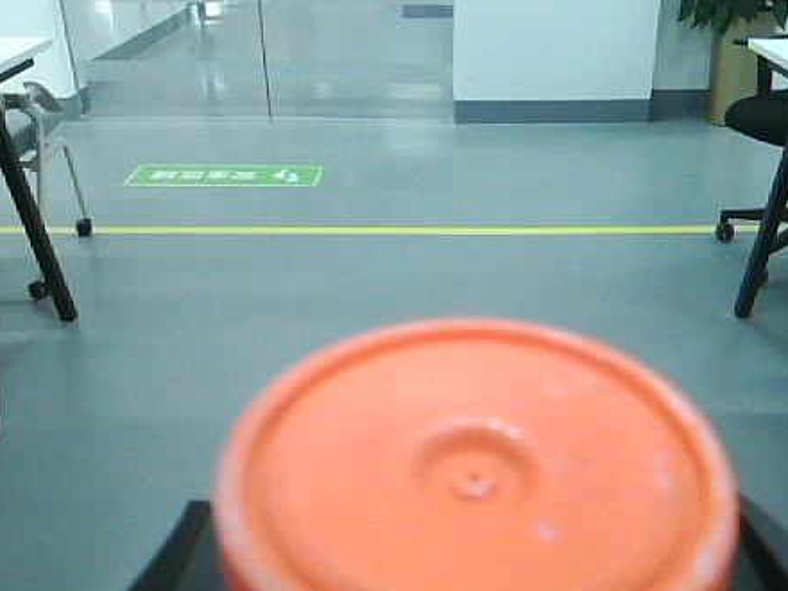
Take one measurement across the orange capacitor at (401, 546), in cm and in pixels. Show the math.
Physical size ~ 4.4 cm
Edges: (219, 546), (736, 546)
Apparent size = 736 - 219 = 517 px
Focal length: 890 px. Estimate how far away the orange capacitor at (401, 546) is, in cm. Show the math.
Distance from the camera = focal length * physical size / apparent size = 890 * 4.4 / 517 = 7.6 cm
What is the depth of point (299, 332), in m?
2.386
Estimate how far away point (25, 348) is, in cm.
230.3
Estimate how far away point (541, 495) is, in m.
0.077
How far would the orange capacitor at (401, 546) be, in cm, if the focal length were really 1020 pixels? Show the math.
Distance from the camera = focal length * physical size / apparent size = 1020 * 4.4 / 517 = 8.7 cm
